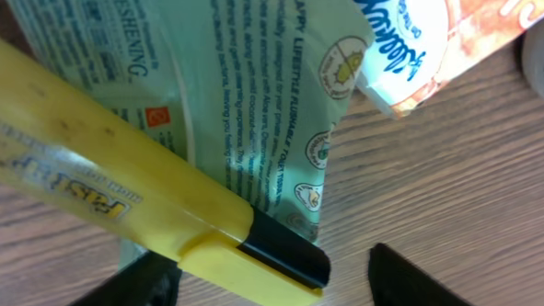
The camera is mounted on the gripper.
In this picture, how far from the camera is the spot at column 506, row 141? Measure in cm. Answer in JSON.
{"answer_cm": 13.2}
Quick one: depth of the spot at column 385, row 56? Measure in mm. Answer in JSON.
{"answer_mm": 70}
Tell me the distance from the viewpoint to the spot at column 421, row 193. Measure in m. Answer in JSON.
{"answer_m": 0.141}
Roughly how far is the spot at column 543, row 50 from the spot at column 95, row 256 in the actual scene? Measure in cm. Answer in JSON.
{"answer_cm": 18.5}
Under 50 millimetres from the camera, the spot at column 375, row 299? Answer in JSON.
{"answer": false}
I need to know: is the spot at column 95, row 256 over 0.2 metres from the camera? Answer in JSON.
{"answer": false}
